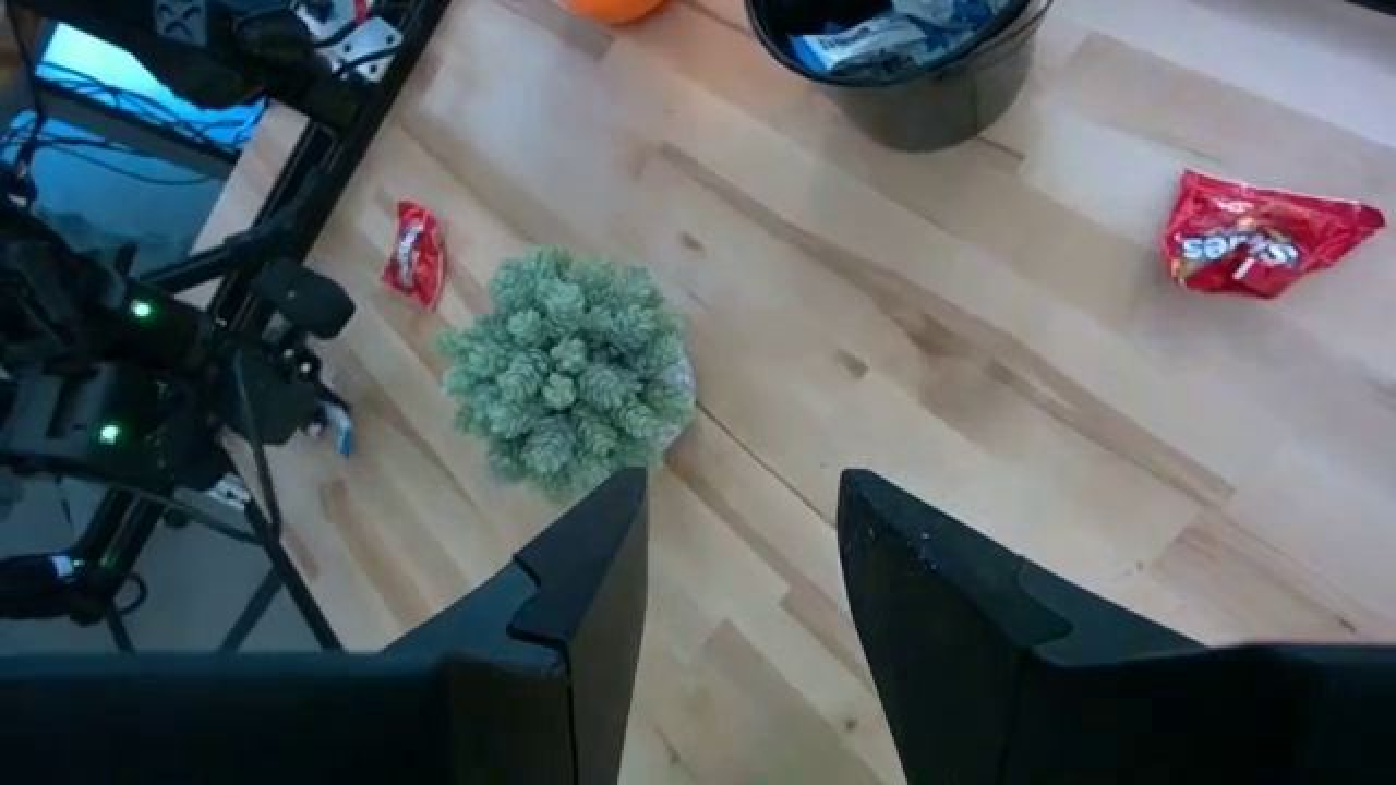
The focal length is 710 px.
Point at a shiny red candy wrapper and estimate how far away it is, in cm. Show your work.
Pixel: (1253, 236)
Endpoints: (1261, 295), (1281, 190)
Apparent size = √((1281 − 1261)² + (295 − 190)²) = 107 px
Real size ≈ 5.2 cm
Distance from the camera = focal length × real size / apparent size = 710 × 5.2 / 107 = 34.5 cm
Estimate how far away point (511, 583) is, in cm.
6.9
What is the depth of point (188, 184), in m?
1.610
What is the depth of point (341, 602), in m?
0.607
